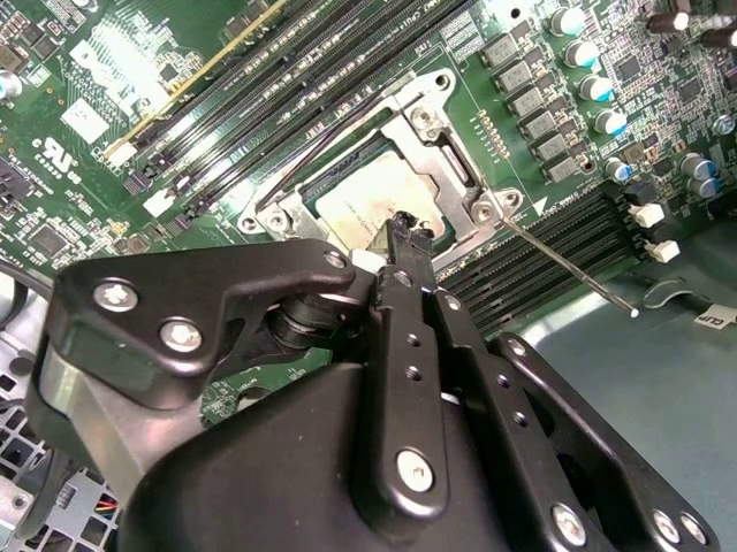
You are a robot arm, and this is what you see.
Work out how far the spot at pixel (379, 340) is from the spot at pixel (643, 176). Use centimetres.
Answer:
Roughly 15.3 cm
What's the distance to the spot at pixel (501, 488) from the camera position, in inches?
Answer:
Roughly 2.9 in
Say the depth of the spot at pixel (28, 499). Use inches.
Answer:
Roughly 6.4 in
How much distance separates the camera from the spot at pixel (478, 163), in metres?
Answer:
Roughly 0.180 m
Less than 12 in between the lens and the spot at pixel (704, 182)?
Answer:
Yes
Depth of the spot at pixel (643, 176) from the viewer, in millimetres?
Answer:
Roughly 185 mm
